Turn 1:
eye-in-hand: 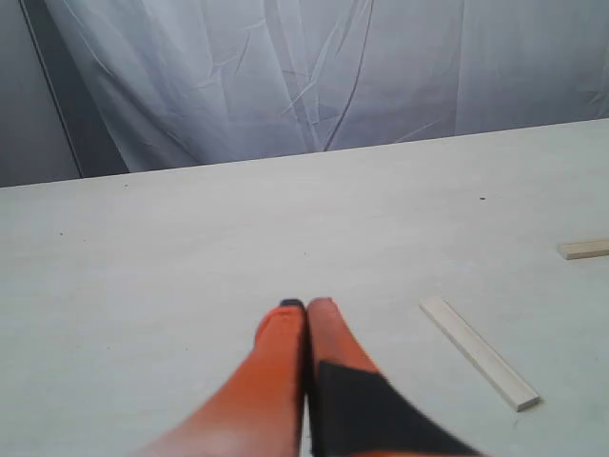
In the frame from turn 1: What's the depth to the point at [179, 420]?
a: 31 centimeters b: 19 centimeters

a

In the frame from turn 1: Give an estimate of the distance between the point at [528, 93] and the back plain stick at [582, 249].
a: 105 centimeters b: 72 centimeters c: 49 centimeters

c

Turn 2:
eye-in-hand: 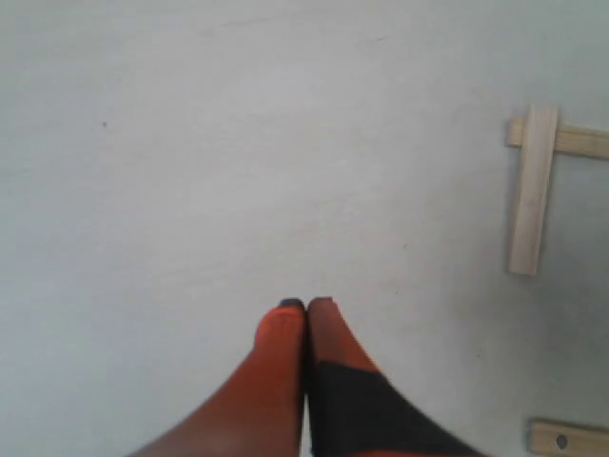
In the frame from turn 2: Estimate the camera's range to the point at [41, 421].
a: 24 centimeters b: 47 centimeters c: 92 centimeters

a

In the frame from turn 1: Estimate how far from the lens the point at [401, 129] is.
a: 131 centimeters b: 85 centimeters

b

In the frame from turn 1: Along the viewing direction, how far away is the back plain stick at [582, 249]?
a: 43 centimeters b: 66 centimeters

a

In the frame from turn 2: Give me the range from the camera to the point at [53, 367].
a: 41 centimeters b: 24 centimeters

b

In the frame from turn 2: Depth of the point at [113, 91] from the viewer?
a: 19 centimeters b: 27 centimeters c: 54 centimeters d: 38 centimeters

b

